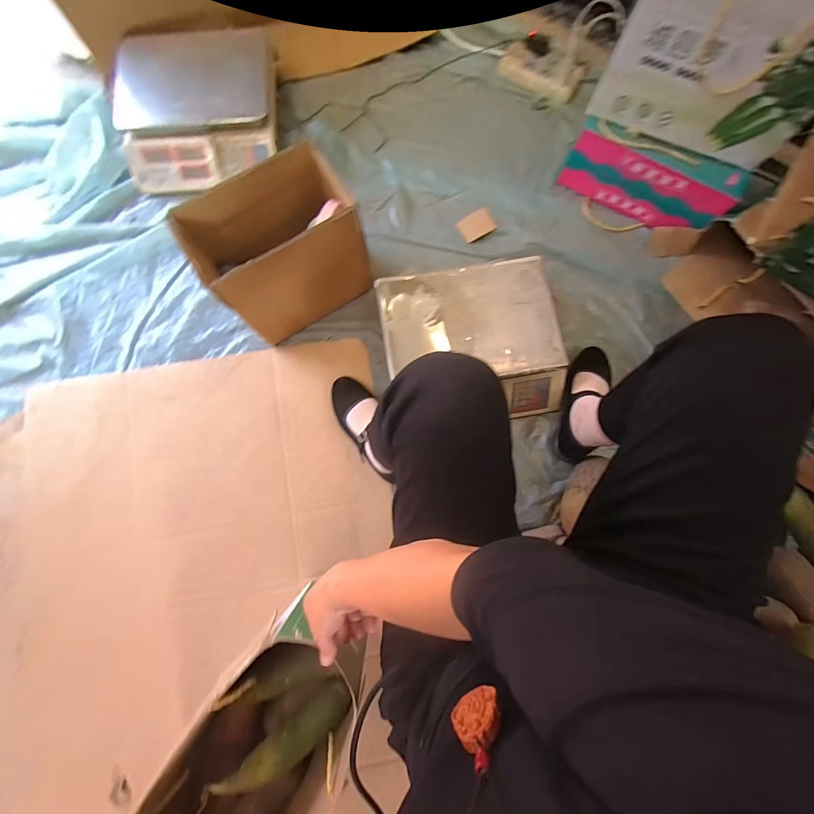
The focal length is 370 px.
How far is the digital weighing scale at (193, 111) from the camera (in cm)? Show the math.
Edges: (196, 31), (195, 193)
Actual size ≈ 36.7 cm
Size in the image = √((196 - 195)² + (193 - 31)²) = 162 px
Distance = focal length · actual size / size in the image = 370 · 36.7 / 162 = 83.8 cm
